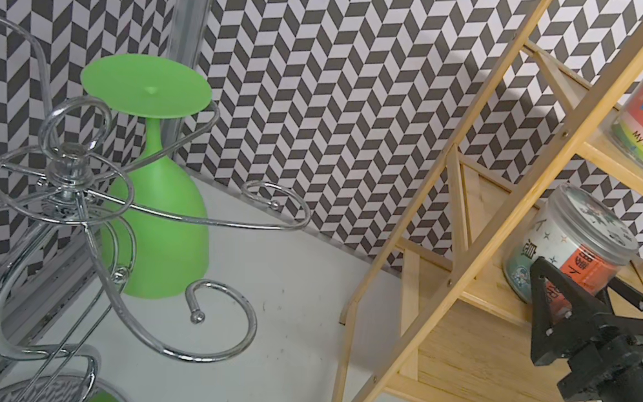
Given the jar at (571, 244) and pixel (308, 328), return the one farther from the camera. Pixel (308, 328) lies farther out.
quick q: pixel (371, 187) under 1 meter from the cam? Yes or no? yes
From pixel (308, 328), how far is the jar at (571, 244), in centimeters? About 40.9 centimeters apart.
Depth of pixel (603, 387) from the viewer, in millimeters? I'd estimate 264 millimeters.
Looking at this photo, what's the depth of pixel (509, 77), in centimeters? Pixel (509, 77) sits about 62.4 centimeters away.
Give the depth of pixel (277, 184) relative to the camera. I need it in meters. Its depth is about 0.768 meters.
